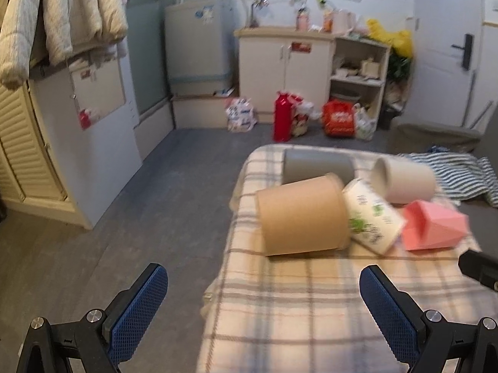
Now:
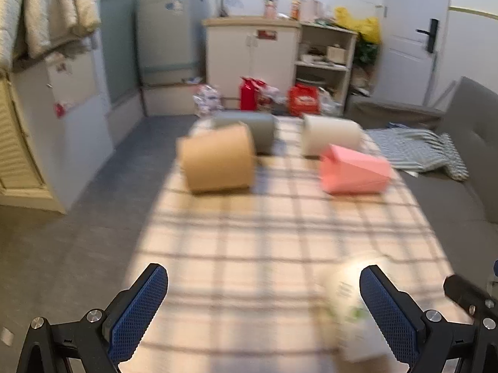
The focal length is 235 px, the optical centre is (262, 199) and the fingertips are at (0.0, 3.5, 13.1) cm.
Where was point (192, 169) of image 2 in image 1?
[272, 230]
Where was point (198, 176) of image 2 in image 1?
[279, 240]
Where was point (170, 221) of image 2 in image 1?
[244, 294]
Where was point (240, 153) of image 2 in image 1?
[331, 214]
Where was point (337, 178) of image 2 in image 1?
[421, 237]
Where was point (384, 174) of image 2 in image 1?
[462, 230]
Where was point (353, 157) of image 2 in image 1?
[438, 215]
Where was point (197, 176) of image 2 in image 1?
[278, 240]
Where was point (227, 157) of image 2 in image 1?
[316, 218]
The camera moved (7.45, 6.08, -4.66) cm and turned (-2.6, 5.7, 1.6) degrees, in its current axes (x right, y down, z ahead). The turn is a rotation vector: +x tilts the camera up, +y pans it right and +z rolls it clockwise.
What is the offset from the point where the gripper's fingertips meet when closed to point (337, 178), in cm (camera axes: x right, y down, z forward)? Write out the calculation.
Same point in image 1: (421, 237)
Lens distortion: too large to triangulate
Estimated depth ≈ 30.1 cm
Right of the camera ≈ 10.0 cm
Down from the camera ≈ -2.9 cm
From the fingertips = (right, down, depth) - fingertips = (10.0, -2.9, 30.1) - (0.0, 3.5, 13.1) = (10.0, -6.4, 17.0) cm
Between the fingers? no
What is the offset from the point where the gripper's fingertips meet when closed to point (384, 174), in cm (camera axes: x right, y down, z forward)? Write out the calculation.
Same point in image 1: (462, 230)
Lens distortion: too large to triangulate
Estimated depth ≈ 30.7 cm
Right of the camera ≈ 17.7 cm
Down from the camera ≈ -3.7 cm
From the fingertips = (right, down, depth) - fingertips = (17.7, -3.7, 30.7) - (0.0, 3.5, 13.1) = (17.7, -7.2, 17.6) cm
Between the fingers? no
